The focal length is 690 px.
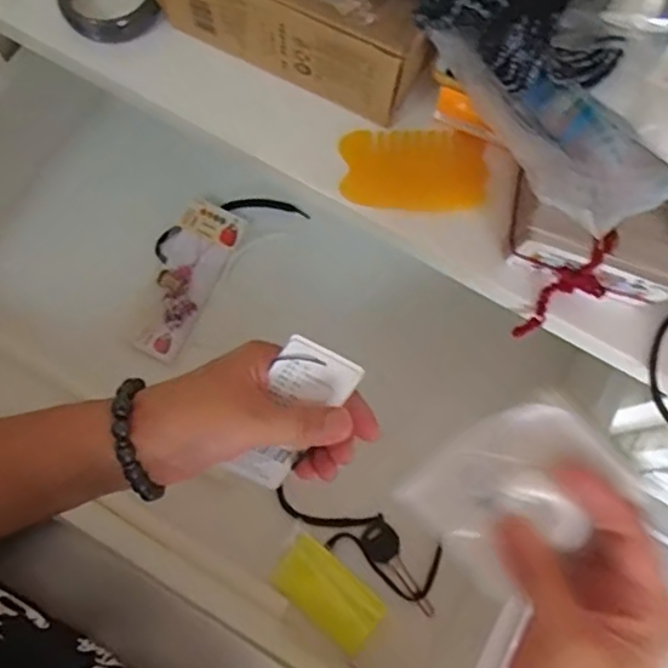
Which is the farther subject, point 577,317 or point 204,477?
point 204,477

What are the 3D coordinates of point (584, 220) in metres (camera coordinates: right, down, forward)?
(0.124, -0.057, 0.342)

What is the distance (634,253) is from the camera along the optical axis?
372 millimetres

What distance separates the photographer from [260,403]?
14.54 inches

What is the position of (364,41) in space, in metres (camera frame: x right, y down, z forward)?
(0.017, -0.161, 0.369)

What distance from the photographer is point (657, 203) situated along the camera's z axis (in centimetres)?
35.1

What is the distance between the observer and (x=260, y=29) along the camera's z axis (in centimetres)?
39.2

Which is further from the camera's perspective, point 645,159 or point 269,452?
point 269,452

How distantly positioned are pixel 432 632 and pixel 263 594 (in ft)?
0.41

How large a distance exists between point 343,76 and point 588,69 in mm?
147

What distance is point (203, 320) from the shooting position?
0.60 meters

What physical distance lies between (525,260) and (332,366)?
13.0 centimetres

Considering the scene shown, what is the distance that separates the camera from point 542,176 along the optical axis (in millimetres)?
358

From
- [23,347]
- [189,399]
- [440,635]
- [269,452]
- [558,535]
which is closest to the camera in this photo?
[558,535]

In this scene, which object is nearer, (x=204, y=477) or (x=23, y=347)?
(x=204, y=477)

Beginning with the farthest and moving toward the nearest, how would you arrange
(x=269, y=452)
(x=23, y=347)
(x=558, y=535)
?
(x=23, y=347) > (x=269, y=452) > (x=558, y=535)

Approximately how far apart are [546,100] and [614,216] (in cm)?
7.1

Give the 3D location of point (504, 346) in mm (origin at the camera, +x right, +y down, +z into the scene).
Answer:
(152, 10, 624)

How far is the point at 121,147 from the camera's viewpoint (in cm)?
55.7

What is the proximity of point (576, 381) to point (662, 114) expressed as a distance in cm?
30.1

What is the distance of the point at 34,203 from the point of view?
57.5 centimetres

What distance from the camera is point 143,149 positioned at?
56.2 centimetres

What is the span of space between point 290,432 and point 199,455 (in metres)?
0.05
